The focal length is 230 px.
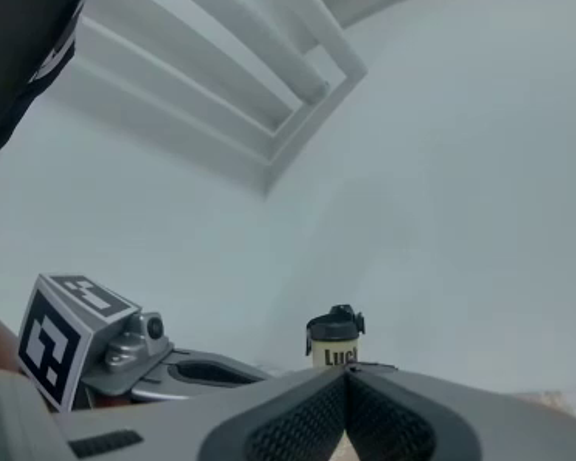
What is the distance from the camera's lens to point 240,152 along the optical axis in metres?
1.02

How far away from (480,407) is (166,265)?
2.714 ft

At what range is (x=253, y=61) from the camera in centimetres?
96.1

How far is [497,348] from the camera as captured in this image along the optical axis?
0.34m

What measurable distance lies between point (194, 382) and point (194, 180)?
0.81 m

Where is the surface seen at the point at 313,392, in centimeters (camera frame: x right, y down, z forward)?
(0.7, 5.8, 7.3)

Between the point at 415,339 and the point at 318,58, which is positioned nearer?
the point at 415,339

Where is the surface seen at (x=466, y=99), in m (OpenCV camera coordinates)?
(0.513, -0.417, 0.529)

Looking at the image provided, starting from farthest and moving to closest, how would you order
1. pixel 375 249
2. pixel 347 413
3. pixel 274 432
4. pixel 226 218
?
pixel 226 218
pixel 375 249
pixel 347 413
pixel 274 432

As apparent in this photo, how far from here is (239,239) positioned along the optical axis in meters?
0.93

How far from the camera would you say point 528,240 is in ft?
1.15

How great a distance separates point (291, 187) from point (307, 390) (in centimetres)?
92.6

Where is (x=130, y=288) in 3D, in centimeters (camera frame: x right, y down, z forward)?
(-47.3, 16.1, 65.3)

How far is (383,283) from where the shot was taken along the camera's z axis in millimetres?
588

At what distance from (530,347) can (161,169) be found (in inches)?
45.27

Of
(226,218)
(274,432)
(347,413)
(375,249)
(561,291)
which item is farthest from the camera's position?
(226,218)

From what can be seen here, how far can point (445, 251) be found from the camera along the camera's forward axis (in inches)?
19.24

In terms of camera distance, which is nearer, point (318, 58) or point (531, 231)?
point (531, 231)

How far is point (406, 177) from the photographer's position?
618mm

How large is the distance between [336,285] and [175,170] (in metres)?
0.67

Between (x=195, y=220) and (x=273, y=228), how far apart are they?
307mm

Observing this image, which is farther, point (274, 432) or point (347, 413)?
point (347, 413)

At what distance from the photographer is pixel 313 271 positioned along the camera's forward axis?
2.551 ft
